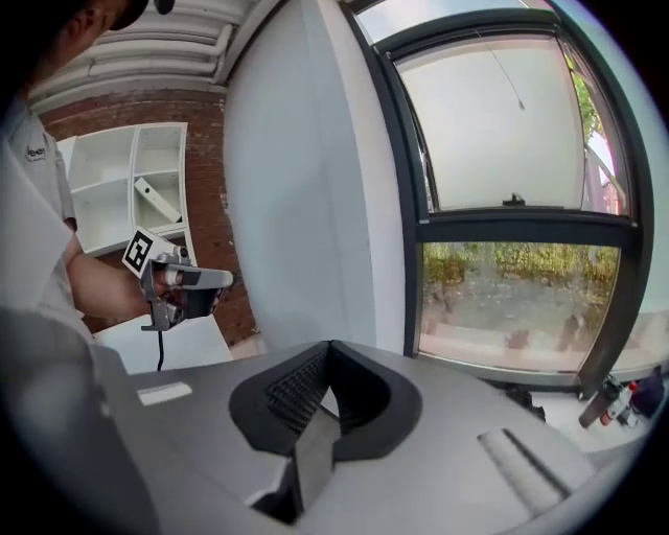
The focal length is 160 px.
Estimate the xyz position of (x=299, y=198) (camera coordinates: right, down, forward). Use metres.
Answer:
(-0.115, -0.219, 0.483)

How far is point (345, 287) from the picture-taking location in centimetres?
42.3

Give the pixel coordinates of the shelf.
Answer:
(123, 172)

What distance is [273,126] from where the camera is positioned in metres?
0.49

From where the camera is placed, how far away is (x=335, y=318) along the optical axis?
1.666 ft

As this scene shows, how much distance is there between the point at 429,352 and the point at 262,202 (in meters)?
1.06

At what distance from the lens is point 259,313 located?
3.563 ft

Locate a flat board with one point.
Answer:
[158, 202]

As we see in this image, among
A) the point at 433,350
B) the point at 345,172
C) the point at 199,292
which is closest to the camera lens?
the point at 199,292

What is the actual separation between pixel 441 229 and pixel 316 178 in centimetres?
42.7

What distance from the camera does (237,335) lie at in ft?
3.69

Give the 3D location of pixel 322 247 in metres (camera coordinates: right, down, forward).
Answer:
(-0.037, -0.054, 0.467)

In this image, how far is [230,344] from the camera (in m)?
1.07

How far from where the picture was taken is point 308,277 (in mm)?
550

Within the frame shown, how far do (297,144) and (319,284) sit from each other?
471 millimetres

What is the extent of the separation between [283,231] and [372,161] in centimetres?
40.0

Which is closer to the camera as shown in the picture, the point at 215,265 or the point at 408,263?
the point at 408,263

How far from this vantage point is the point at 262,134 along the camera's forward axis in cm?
54.2

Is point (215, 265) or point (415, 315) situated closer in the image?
point (415, 315)
